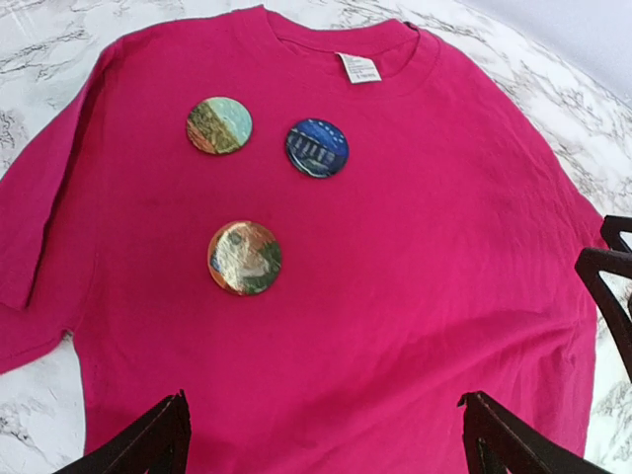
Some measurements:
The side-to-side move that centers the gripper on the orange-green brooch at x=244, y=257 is 4.6 cm left.
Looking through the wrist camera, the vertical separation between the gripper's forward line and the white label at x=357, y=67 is 11.4 cm up.
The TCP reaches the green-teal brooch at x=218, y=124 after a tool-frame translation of 6.9 cm left, 7.4 cm up and 15.3 cm forward.
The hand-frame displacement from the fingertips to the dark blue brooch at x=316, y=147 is 0.5 cm left, 5.5 cm up and 16.1 cm forward.
